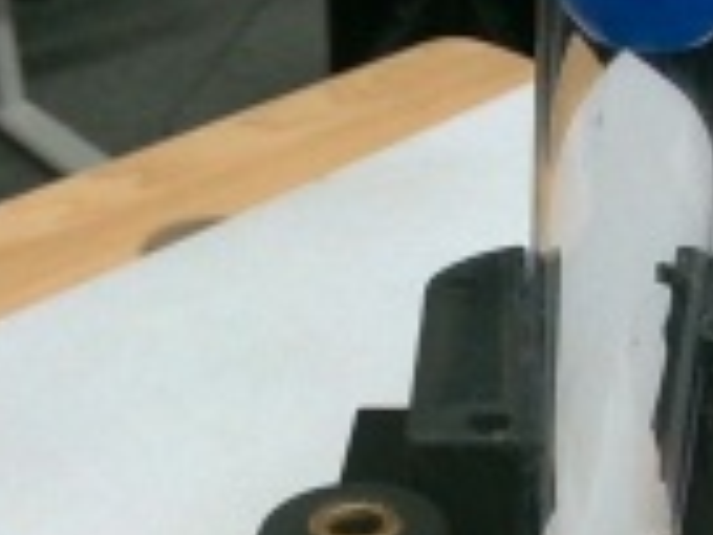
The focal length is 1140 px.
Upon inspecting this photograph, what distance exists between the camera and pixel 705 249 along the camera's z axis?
7.0 centimetres

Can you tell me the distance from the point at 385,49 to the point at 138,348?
1.225 m

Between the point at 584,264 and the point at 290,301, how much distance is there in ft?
1.087

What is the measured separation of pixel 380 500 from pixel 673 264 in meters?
0.024

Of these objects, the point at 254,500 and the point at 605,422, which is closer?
the point at 605,422

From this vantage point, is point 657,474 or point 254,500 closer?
point 657,474

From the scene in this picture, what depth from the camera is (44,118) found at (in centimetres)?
181.4

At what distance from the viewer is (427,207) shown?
455mm

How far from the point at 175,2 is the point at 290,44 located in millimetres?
303

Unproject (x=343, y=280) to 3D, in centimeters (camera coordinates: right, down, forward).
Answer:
(-0.3, 0.5, 41.0)

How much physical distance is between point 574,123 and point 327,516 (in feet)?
0.094

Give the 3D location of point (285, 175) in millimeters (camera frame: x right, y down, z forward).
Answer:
(-29, -40, 515)

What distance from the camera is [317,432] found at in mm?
343

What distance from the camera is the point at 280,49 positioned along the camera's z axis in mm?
2147

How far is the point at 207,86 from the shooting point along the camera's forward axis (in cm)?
201.1

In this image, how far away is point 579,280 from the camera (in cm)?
7.1

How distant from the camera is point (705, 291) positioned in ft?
0.236

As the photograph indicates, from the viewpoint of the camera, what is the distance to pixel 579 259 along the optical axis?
70 mm

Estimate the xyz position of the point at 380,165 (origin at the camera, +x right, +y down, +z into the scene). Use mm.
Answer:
(12, -42, 481)
